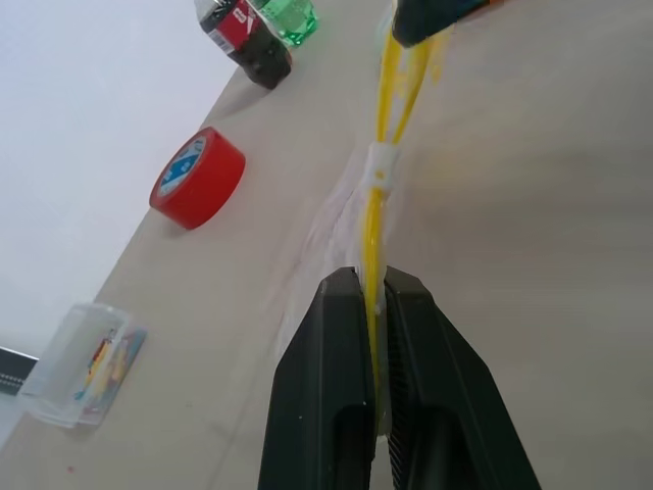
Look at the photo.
i need the depth for the surface at column 195, row 198
(in millimetres)
435 mm
Does the gap between the lens and the surface at column 240, row 438 exceed 410 mm? Answer yes or no.
no
which is nearer, the surface at column 364, row 285 or the surface at column 174, row 206
the surface at column 364, row 285
how far away is the surface at column 257, row 183 from the camera in this shot
(in millimetres)
410 mm
